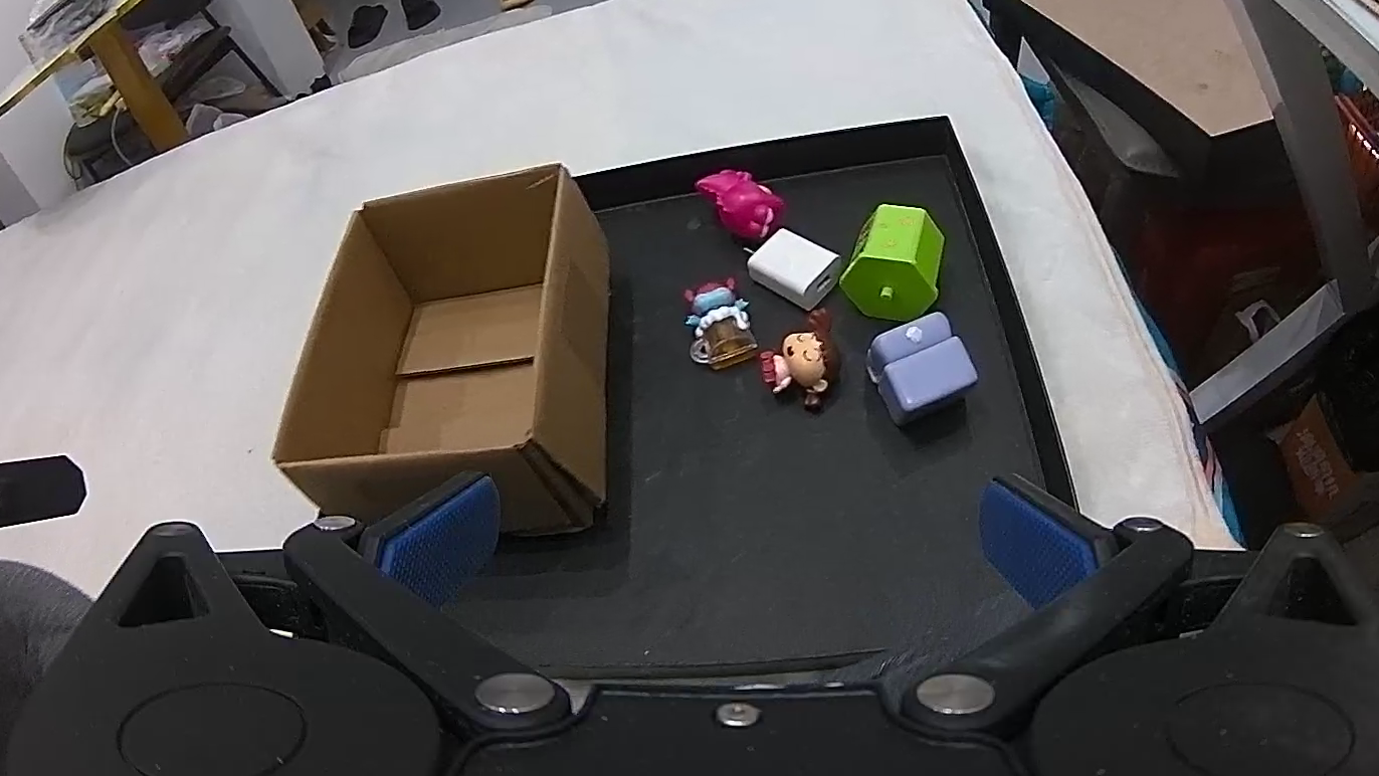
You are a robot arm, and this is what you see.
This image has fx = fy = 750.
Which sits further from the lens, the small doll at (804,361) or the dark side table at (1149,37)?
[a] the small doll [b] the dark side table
[b] the dark side table

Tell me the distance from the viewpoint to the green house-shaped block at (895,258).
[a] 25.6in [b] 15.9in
[b] 15.9in

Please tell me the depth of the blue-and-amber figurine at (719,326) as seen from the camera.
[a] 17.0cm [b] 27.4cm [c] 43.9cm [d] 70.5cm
[c] 43.9cm

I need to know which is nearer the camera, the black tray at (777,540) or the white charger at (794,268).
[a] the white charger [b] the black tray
[b] the black tray

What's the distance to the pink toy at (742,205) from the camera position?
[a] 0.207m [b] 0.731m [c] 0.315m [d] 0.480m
[d] 0.480m

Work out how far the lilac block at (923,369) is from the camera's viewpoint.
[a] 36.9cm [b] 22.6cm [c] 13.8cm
[a] 36.9cm

